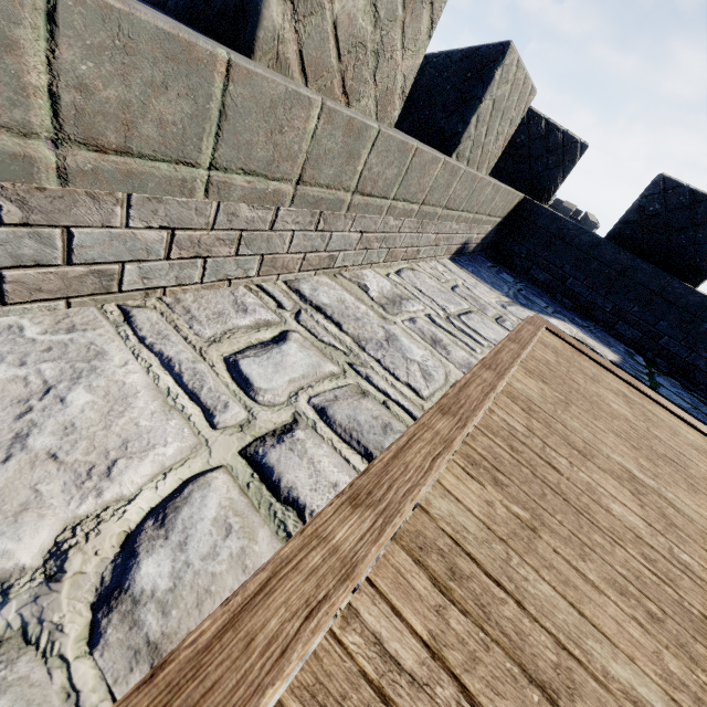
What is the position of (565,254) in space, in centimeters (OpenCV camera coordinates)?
(324, -151, 541)

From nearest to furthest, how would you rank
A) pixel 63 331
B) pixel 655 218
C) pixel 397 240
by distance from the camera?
pixel 63 331 → pixel 397 240 → pixel 655 218

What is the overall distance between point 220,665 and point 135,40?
168 cm

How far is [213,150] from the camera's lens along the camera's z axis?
1.43 meters

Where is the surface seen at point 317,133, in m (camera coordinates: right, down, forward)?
(-0.18, -1.10, 1.76)

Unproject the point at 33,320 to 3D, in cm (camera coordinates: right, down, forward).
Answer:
(-118, -12, 131)

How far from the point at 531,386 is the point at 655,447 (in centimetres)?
112

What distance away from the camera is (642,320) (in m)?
5.09

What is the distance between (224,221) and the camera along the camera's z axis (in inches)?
67.0

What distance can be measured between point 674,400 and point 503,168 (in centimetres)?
395

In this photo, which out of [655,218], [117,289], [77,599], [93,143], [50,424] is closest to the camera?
[77,599]

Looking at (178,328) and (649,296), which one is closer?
(178,328)

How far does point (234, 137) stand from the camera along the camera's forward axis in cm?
146

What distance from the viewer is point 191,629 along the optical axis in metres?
0.84

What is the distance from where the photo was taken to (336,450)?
1.43 metres

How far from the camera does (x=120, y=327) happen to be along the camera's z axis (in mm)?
1455

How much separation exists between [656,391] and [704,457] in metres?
1.16

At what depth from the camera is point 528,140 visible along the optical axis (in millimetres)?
5297

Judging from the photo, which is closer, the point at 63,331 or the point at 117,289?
the point at 63,331

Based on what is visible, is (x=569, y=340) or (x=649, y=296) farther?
(x=649, y=296)

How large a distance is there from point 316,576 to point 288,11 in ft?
7.33

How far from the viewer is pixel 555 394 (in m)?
2.76

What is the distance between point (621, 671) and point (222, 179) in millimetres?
2397
